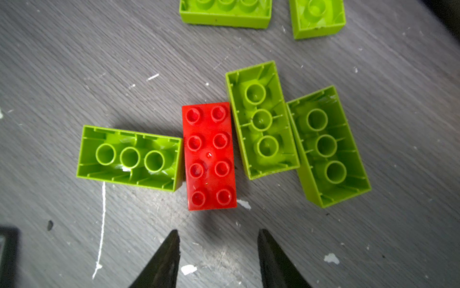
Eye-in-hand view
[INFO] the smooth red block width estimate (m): 0.031
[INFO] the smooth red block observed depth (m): 0.104
